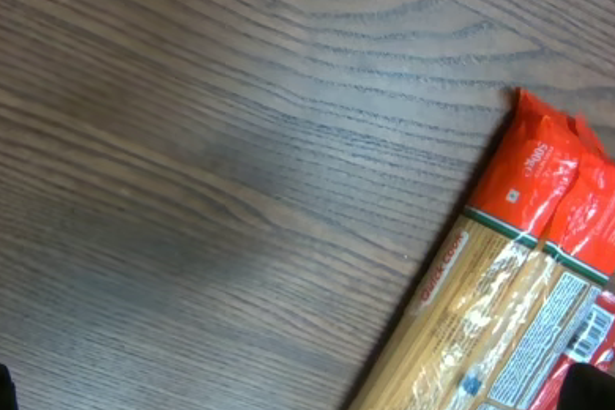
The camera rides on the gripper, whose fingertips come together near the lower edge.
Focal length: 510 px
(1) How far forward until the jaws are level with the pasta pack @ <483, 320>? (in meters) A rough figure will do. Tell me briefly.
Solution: Approx. 0.13 m.
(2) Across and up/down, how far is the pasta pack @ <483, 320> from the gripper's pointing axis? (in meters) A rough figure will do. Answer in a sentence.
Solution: In the gripper frame, pointing the fingers straight at the pasta pack @ <483, 320> calls for a shift of 0.10 m right and 0.09 m down.
